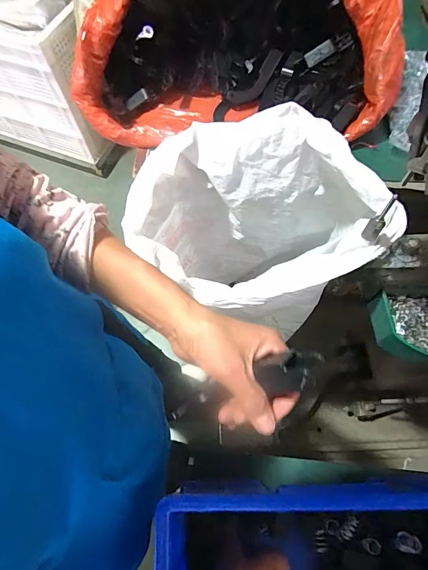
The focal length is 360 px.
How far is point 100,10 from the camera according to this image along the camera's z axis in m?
0.583

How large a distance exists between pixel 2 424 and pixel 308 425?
1.018 m

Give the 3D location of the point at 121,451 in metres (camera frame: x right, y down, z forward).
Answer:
(-0.083, 0.150, 0.321)

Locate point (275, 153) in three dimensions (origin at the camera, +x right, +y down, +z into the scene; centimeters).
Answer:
(9.9, -21.0, 57.1)

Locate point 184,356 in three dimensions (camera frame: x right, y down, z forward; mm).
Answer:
(-27, 66, 326)

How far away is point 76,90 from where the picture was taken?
64.7 cm

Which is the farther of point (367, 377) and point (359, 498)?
point (367, 377)

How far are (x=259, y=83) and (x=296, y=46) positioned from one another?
0.291 ft

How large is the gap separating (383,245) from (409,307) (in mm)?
131

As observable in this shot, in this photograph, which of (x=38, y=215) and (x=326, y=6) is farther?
(x=326, y=6)

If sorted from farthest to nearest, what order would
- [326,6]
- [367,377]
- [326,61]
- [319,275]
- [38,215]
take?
[367,377] > [326,61] > [326,6] > [319,275] > [38,215]

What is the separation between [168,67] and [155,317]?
562 millimetres

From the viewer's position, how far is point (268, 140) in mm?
551

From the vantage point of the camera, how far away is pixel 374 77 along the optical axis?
0.554 meters

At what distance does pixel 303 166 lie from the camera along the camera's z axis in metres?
0.587

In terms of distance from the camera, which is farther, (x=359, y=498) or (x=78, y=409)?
(x=359, y=498)

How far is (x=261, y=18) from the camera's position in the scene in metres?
0.596

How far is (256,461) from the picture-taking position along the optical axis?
0.467 m

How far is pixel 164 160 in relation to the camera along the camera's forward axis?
0.570 meters

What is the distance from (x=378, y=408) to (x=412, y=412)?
11.5 centimetres

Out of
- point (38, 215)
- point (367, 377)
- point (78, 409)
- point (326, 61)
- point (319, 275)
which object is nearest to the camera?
point (78, 409)

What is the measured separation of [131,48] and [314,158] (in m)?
0.392

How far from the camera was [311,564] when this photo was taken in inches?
16.37
